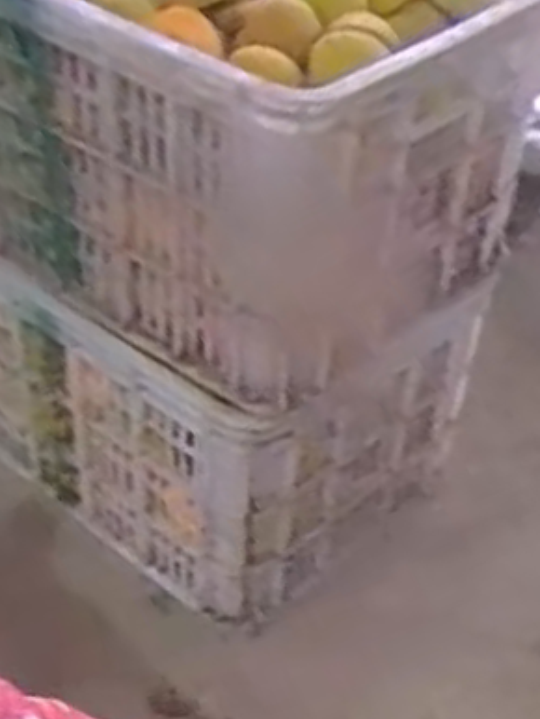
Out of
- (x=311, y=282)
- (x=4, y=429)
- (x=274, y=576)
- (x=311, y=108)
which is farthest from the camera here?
(x=4, y=429)

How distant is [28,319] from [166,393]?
0.155m

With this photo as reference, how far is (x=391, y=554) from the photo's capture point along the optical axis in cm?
124.4

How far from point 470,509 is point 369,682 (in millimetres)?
278

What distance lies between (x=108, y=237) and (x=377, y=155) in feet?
0.789

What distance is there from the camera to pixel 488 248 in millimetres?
1102

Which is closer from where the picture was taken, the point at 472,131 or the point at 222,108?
the point at 222,108

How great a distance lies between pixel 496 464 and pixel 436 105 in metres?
0.533

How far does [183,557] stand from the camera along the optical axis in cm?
111.5

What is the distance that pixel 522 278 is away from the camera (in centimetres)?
154.4

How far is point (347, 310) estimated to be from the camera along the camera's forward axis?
3.151 feet

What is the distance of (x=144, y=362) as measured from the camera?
1.026 meters

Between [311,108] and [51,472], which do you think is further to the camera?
[51,472]

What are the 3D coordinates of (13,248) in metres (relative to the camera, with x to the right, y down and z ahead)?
(-0.223, -0.095, 1.105)

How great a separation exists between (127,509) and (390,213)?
0.391m

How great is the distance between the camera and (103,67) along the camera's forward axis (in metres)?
0.895

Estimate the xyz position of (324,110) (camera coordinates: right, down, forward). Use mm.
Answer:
(36, -158, 813)

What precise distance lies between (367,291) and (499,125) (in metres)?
0.169

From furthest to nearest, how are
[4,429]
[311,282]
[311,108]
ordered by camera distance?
[4,429], [311,282], [311,108]

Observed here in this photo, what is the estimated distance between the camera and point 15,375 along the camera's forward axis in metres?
1.195

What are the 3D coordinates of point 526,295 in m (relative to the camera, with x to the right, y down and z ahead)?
(0.320, -0.080, 1.532)

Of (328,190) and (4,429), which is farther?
(4,429)

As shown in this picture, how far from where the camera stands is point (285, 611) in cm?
113.0
